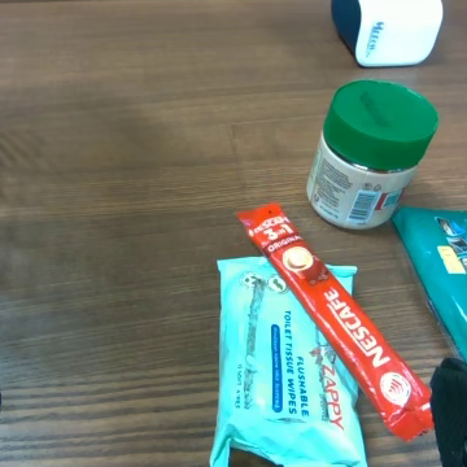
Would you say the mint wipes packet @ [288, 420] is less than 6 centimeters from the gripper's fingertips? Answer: No.
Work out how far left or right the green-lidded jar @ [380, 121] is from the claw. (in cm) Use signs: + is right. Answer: 9.9
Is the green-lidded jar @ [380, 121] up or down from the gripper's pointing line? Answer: up
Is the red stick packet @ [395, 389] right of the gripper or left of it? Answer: right
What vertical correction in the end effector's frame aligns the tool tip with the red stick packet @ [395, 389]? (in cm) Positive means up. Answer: -8.2
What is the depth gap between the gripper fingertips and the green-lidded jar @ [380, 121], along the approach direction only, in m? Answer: 0.186
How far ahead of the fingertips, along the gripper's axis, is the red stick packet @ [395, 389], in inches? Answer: 3.0
